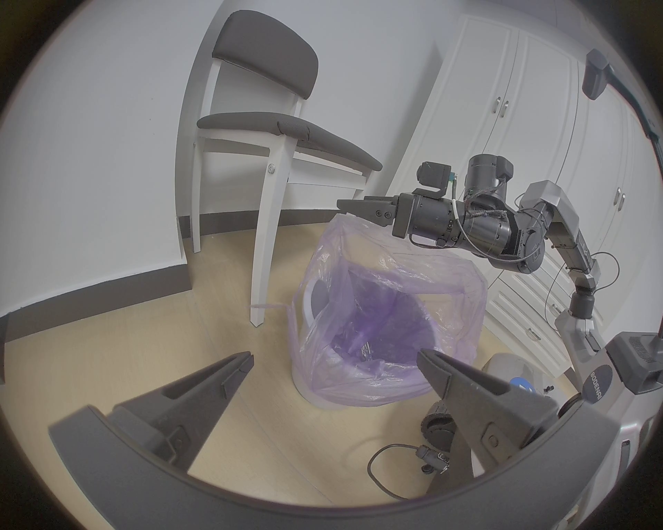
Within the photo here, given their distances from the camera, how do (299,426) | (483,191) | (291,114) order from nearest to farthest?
(483,191) < (299,426) < (291,114)

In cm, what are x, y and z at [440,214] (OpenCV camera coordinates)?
(13.0, -6.1, 18.8)

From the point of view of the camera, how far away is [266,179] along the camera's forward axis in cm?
24.1

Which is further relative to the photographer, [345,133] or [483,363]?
[345,133]

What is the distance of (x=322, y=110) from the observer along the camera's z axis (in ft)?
2.089

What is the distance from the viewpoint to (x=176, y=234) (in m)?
0.330

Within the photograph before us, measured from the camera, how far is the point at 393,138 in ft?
3.417

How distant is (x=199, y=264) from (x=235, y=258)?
0.127m

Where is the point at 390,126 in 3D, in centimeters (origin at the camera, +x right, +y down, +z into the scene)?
(38.5, -90.9, 94.8)

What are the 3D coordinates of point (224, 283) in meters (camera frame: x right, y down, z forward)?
(-0.323, 0.053, 0.493)

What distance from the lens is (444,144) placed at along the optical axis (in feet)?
2.421

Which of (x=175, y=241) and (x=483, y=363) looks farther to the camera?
(x=483, y=363)

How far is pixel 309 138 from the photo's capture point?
204mm

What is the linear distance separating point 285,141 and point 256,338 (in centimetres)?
41.5

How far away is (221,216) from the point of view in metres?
0.643

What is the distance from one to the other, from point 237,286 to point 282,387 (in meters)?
0.319

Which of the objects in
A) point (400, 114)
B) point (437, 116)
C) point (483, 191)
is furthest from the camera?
point (400, 114)

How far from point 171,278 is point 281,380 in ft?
1.226

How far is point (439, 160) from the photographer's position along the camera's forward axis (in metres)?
0.787

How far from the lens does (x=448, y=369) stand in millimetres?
61

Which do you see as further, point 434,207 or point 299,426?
point 299,426

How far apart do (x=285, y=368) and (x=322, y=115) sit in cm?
95.7

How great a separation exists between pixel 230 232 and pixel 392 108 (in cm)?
118.2
